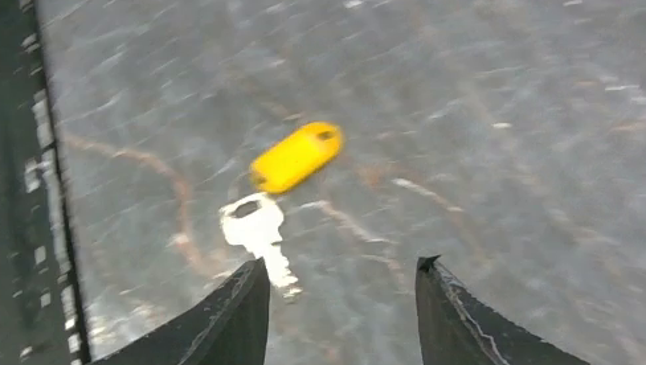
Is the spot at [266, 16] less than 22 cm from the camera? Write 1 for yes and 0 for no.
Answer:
0
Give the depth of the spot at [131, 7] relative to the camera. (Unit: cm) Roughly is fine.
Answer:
around 31 cm
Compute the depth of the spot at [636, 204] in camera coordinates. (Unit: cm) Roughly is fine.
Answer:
around 28 cm
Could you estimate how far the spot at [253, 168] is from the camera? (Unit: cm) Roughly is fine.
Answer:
around 27 cm
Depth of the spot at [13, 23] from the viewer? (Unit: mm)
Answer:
around 294 mm
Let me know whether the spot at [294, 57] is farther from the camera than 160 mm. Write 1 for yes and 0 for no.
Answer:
1
